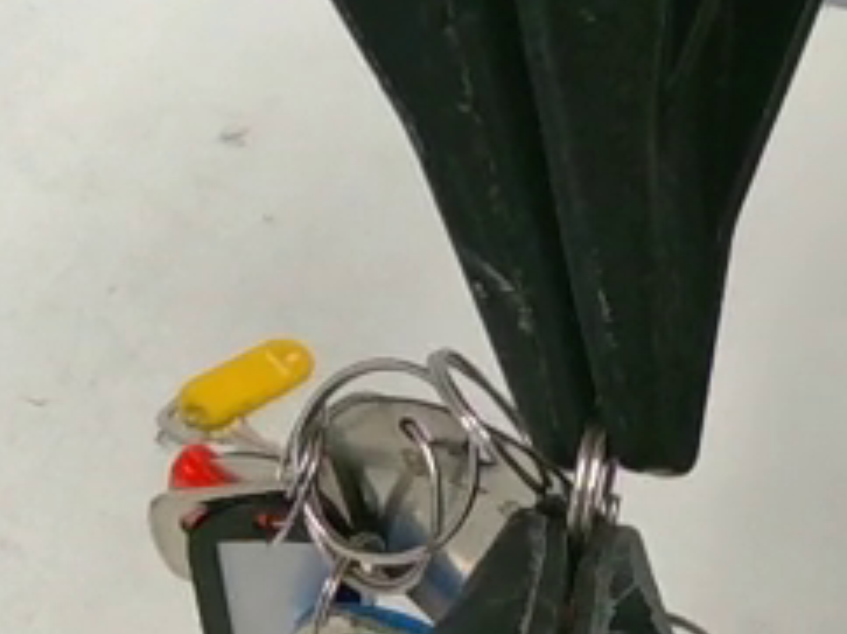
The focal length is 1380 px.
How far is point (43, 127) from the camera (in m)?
0.554
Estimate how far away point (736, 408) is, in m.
0.481
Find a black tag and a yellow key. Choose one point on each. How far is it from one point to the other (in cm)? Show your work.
Black tag: at (250, 590), depth ≈ 16.9 cm
Yellow key: at (236, 380), depth ≈ 47.0 cm
Difference in the image plane ≈ 9.1 cm
Depth difference = 47.0 − 16.9 = 30.1 cm
Straight-line distance = √(difference in the image plane² + depth difference²) = √(9.1² + 30.1²) = 31.4 cm
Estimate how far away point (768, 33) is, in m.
0.151
